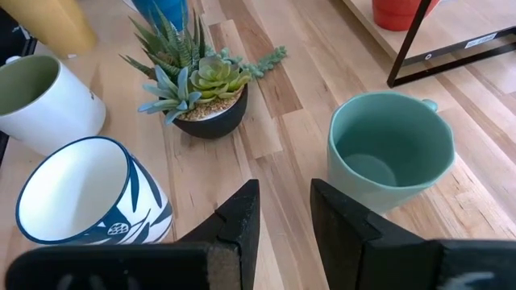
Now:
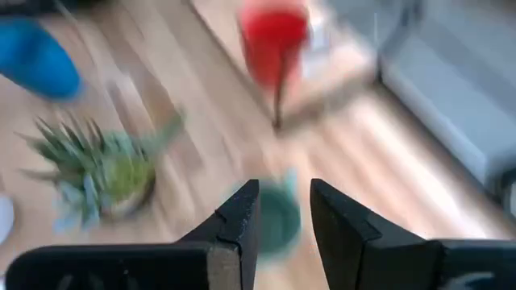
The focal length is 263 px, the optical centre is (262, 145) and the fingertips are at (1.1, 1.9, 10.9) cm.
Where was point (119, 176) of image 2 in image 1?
[214, 79]
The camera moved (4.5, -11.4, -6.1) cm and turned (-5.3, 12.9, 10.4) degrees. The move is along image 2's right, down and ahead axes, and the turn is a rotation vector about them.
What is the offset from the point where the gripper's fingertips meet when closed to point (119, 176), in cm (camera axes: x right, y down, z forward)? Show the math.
Same point in image 1: (214, 79)
Lens distortion: small
Without the rotation = (214, 79) rotated by (5.3, -12.9, -10.4) degrees = (132, 63)
Disparity in y = 63 - 176 = -113 px
Pixels from centre = 63 - 145 = -82 px
Depth = (focal length * move down - pixels from centre * move ahead) / disparity = (263 * (-11.4) - (-82) * (-6.1)) / (-113) = (-2998.2 - 500.2) / (-113) = -3498.4 / (-113) = 31.0 cm
Right of the camera ≈ -17.1 cm
Down from the camera ≈ 3.6 cm
Offset = (right, down, depth) - fingertips = (-17.1, 3.6, 31.0) - (1.1, 1.9, 10.9) = (-18.2, 1.7, 20.1) cm
Would the fingertips close on that exact spot? no
